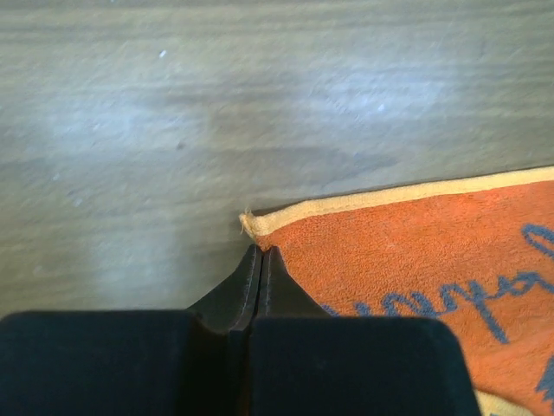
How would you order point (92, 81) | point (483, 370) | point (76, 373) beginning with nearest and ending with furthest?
point (76, 373), point (92, 81), point (483, 370)

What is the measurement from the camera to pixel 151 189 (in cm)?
14.2

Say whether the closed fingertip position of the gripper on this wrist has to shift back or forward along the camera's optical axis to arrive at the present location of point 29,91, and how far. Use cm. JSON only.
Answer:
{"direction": "back", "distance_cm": 2.1}

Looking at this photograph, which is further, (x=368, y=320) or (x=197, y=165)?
(x=197, y=165)

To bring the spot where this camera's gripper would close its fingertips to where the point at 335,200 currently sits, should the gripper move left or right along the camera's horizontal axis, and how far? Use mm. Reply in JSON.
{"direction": "right", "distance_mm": 32}

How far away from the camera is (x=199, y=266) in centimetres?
15.3

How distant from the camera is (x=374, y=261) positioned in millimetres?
159

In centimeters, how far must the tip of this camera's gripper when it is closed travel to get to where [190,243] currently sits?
3.3

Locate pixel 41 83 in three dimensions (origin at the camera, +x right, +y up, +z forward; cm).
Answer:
(-9.1, 4.9, 12.8)

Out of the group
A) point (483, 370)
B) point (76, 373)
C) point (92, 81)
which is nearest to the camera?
point (76, 373)

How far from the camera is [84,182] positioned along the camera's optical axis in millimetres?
138

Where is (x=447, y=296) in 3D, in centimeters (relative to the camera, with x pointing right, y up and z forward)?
(8.2, -4.1, 16.5)

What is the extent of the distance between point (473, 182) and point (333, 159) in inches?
2.73

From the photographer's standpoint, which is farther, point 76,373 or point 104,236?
point 104,236

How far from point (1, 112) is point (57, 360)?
0.460 feet

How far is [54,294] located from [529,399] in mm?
248

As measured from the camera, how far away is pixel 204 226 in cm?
14.9

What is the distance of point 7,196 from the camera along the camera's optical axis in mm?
136

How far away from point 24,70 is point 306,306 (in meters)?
0.135

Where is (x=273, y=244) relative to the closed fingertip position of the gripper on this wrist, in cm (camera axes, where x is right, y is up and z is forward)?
(0.4, 0.4, 0.3)

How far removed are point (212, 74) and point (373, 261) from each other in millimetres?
108

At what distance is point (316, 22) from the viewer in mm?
135

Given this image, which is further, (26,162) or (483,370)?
(483,370)

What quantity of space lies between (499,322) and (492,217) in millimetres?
55

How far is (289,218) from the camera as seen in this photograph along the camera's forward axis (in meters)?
0.152

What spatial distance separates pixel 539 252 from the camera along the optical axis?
0.549 feet

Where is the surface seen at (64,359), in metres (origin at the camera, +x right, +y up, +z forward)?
(-0.020, -0.014, 0.031)
